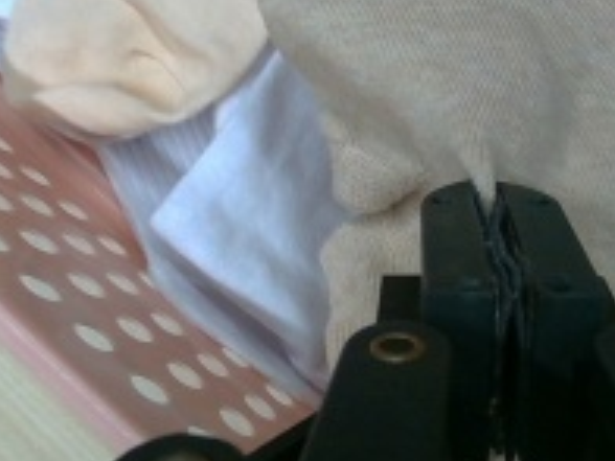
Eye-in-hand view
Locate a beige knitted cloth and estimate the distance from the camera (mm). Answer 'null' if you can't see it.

[500, 83], 118 mm

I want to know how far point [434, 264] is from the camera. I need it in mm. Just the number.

84

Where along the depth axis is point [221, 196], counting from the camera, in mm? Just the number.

173

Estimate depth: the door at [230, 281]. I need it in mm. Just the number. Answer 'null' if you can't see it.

null

